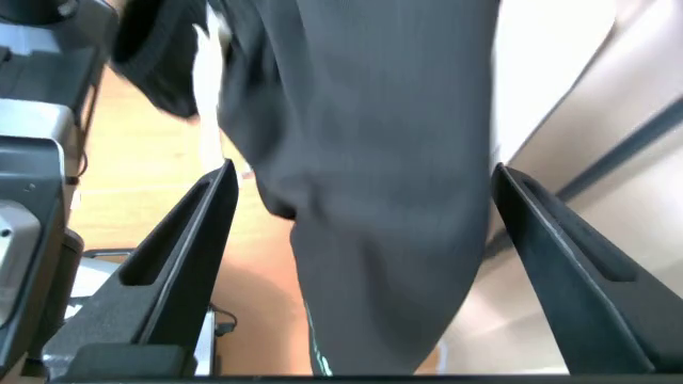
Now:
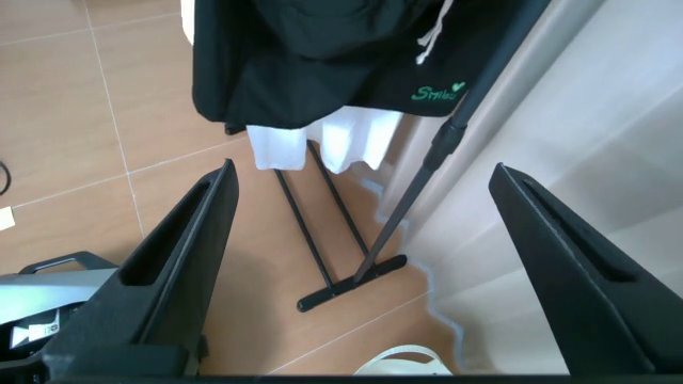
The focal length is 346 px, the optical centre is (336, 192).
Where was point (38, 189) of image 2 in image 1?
[107, 181]
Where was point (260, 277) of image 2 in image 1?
[282, 312]
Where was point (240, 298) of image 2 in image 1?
[259, 327]
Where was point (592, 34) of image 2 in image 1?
[650, 172]
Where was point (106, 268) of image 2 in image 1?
hidden
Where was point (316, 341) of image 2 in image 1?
out of view
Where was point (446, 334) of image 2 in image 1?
out of view
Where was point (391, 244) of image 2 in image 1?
hidden
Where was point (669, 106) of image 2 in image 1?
out of view
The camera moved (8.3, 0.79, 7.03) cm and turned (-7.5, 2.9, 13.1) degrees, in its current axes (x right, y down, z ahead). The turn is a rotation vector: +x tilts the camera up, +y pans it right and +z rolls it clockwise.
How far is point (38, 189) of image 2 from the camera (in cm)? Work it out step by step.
Match in image 1: (107, 181)
Lens distortion: small
Corrected for the turn = (107, 181) rotated by (7.5, -2.9, -13.1) degrees = (79, 191)
Shift in x = 79 − 38 = 41 px
Pixels from centre = 79 − 336 = -257 px
Depth = (focal length × move right − pixels from centre × move ahead) ÷ shift = (346 × 8.3 − (-257) × 7.03) ÷ 41 = (2871.8 − (-1806.71)) ÷ 41 = 4678.51 ÷ 41 = 114.1 cm
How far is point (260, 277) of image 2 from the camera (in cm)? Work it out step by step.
Match in image 1: (282, 312)
Lens distortion: small
Corrected for the turn = (282, 312) rotated by (7.5, -2.9, -13.1) degrees = (289, 275)
Shift in x = 289 − 260 = 29 px
Pixels from centre = 289 − 336 = -47 px
Depth = (focal length × move right − pixels from centre × move ahead) ÷ shift = (346 × 8.3 − (-47) × 7.03) ÷ 29 = (2871.8 − (-330.41)) ÷ 29 = 3202.21 ÷ 29 = 110.4 cm
